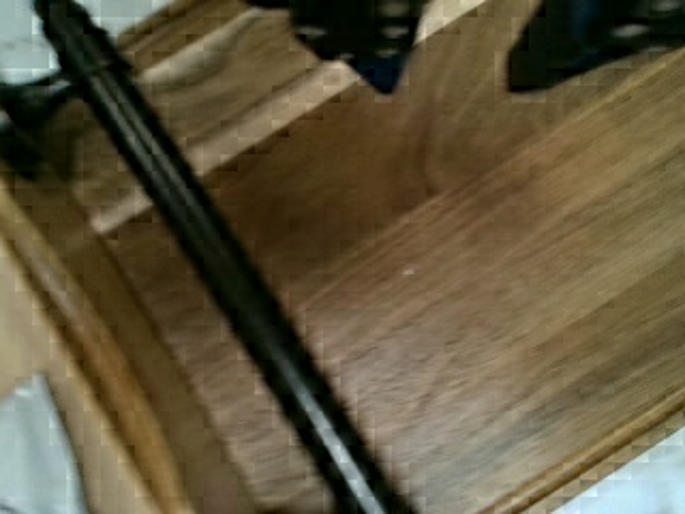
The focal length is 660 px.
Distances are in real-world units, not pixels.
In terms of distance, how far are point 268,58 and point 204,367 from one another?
0.528 feet

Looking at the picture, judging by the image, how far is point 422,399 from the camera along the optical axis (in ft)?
1.03

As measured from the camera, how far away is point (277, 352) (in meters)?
0.25

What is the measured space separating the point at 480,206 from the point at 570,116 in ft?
0.21

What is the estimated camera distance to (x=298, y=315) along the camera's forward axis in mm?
323

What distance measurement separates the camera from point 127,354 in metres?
0.25

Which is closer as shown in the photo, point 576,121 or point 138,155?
point 138,155

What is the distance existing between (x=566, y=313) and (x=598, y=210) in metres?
0.05

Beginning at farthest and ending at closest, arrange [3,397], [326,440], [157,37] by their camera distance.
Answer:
[157,37]
[3,397]
[326,440]

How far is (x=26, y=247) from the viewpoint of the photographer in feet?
0.76

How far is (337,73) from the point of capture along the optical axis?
341 millimetres

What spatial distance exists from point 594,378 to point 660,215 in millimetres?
86

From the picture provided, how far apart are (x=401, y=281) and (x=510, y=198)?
0.224 feet

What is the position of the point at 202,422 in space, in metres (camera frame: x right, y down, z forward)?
(-0.063, 0.075, 0.298)

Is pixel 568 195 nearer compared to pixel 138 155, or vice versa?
pixel 138 155

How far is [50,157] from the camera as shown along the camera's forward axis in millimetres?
331

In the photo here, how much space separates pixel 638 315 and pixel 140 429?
0.23 metres

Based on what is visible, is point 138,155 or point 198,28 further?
point 198,28

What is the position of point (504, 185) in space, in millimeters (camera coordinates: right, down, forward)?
(80, -36, 330)

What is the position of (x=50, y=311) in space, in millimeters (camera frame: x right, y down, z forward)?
(-101, 19, 227)

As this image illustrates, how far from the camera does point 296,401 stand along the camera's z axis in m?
0.25

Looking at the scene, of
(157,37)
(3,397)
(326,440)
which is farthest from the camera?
(157,37)

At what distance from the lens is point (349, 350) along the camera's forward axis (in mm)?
320
